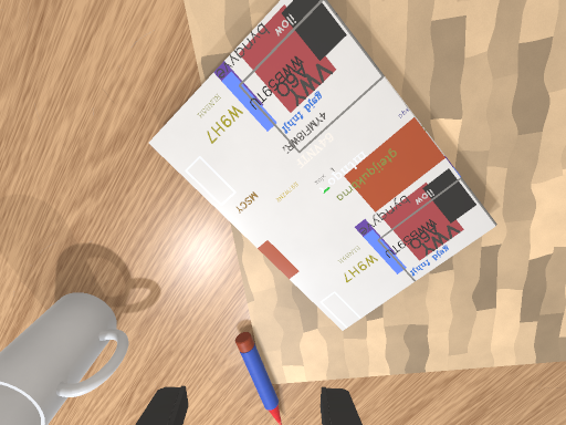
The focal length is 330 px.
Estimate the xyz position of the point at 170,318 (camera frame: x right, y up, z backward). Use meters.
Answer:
(-0.120, -0.113, -0.354)

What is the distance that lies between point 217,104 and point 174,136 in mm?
44

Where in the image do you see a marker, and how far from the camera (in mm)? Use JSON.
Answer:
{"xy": [259, 374], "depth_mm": 353}

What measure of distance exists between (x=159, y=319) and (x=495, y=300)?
34.6 centimetres

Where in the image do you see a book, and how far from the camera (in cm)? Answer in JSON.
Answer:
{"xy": [322, 164], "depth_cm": 27.0}

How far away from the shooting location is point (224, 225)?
314 millimetres

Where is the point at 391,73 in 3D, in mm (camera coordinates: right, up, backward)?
(86, 110, -262)

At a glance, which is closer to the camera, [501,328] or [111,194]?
[111,194]

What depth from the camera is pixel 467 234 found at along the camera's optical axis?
0.287 meters

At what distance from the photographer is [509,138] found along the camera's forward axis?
27.7 cm

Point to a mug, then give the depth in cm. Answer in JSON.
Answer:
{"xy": [58, 359], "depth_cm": 27.9}

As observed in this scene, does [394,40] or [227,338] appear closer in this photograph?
[394,40]

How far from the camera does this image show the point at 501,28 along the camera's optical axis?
0.249m

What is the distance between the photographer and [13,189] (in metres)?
0.309

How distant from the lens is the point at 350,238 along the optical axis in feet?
0.958

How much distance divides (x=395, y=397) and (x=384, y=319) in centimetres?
11.4

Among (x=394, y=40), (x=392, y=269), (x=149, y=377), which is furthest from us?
(x=149, y=377)

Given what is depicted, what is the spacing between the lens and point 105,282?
34.1cm

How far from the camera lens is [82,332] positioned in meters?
0.310

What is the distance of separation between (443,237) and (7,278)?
0.431 metres
